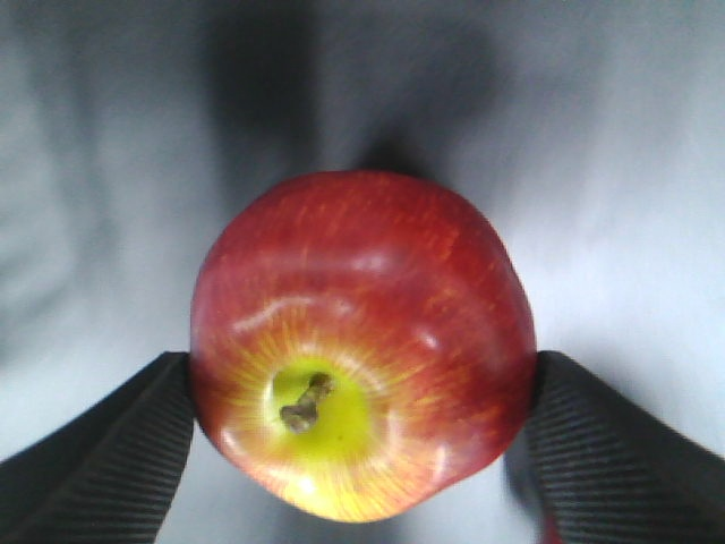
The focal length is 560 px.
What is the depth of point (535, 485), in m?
0.22
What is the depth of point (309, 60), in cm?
16.8
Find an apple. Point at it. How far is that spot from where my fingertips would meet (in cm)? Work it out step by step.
Where the fingertips would meet: pixel (358, 396), depth ≈ 12.0 cm
Apple: pixel (360, 367), depth ≈ 10.2 cm
Forward = object depth - fingertip depth = 10.2 - 12.0 = -1.8 cm
Right of the fingertips ≈ 0.0 cm
Down from the fingertips ≈ -1.0 cm
Total distance = sqrt(forward^2 + right^2 + down^2) = sqrt((-1.8)^2 + 0.0^2 + (-1.0)^2) = 2.1 cm
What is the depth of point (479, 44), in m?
0.16
